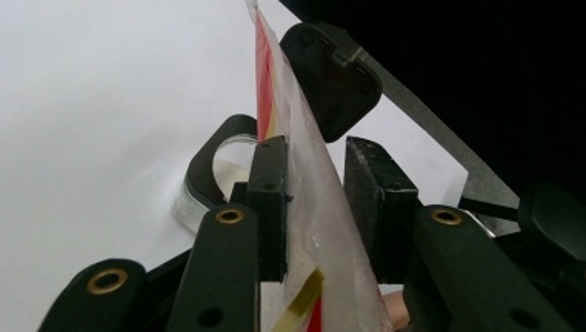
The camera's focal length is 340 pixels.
quick q: pixel 237,14 farther from cam than pixel 143,140? Return a boolean. true
Give the depth of the packet at 319,206 relative to the camera. Approximately 0.083 m.
Less than 0.04 m from the camera: is that where pixel 297,239 is? Return a boolean. false
Verify: pixel 43,280 has smaller depth from the camera than pixel 82,59. Return a boolean. true
What's the depth to pixel 233,8? Depth: 0.398 m.
what depth is pixel 116,188 at Maybe 0.265 m.
